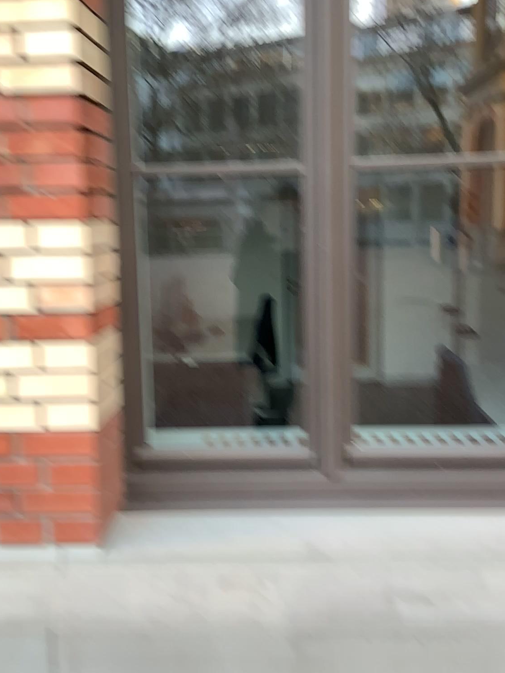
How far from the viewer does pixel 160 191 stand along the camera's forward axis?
188 cm

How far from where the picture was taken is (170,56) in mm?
1833

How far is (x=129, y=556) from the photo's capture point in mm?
1739

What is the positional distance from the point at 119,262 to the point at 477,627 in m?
1.16

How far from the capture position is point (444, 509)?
1.85 meters

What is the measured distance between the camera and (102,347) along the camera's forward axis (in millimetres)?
1694

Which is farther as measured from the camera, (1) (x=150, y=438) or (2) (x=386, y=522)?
(1) (x=150, y=438)

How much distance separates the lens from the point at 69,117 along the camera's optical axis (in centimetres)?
163

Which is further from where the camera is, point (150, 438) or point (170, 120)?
point (150, 438)

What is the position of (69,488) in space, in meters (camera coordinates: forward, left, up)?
(1.73, 0.43, -0.36)

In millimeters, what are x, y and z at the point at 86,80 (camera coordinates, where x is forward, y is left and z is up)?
(1638, 388, 597)

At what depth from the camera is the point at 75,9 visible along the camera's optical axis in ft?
5.22

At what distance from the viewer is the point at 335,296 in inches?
72.5

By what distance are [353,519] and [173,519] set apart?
1.49 feet

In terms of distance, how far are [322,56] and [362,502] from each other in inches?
45.3

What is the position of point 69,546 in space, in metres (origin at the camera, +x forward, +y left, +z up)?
(1.75, 0.44, -0.50)

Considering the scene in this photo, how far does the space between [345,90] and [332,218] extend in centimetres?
33

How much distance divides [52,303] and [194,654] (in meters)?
0.87

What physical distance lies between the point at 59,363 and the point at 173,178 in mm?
567

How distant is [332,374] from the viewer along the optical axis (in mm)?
1866
